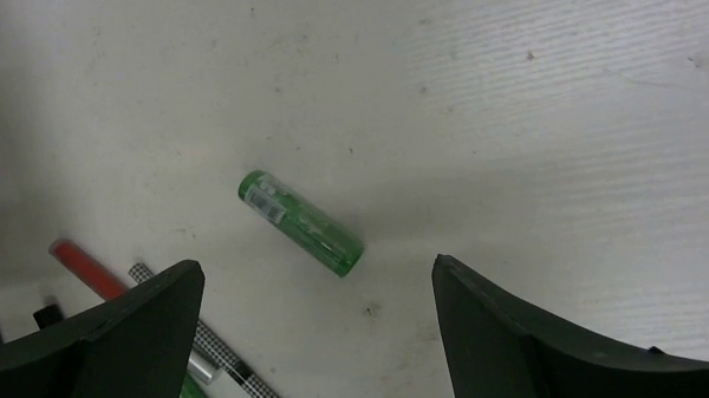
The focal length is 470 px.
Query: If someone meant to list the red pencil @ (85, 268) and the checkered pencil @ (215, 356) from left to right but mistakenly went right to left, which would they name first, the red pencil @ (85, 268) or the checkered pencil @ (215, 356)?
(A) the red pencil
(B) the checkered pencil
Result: B
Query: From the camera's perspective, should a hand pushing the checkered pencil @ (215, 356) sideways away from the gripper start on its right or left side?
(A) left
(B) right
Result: B
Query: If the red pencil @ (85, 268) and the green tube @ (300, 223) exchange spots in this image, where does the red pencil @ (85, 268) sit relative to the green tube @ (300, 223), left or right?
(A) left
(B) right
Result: B
